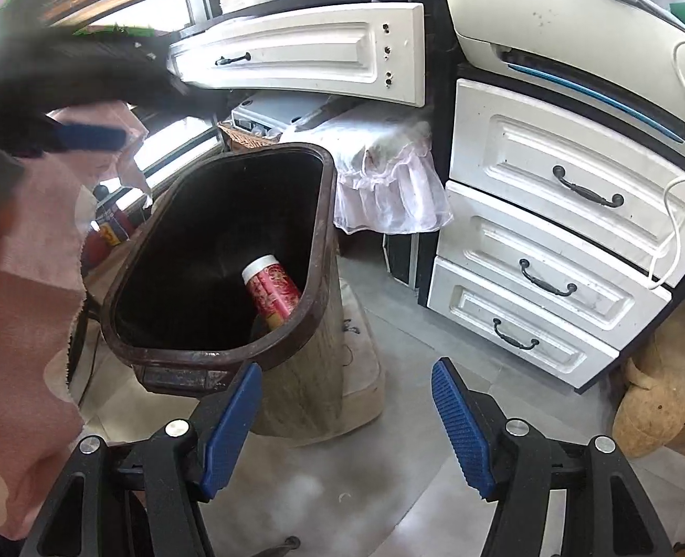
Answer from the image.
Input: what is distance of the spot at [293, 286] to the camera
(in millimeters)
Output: 456 mm
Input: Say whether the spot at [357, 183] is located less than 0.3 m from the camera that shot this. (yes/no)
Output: no
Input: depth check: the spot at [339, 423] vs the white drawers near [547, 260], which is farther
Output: the spot at [339, 423]
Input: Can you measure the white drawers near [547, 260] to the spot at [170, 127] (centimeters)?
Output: 164.6 cm
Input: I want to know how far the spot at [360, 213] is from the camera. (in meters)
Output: 0.620 m
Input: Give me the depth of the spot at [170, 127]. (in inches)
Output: 52.0 in
